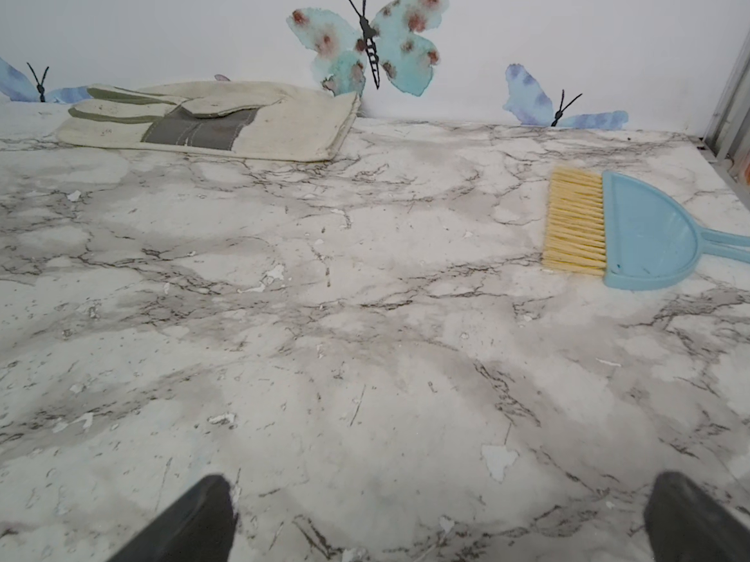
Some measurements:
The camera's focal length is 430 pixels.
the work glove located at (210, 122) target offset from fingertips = Left 20.7 cm, up 1.2 cm, forward 34.5 cm
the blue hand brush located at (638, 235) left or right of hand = Right
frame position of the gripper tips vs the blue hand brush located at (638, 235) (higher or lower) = Lower
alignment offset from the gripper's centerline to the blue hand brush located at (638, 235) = Right 14.5 cm, down 3.7 cm
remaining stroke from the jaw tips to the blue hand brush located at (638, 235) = 21.9 cm
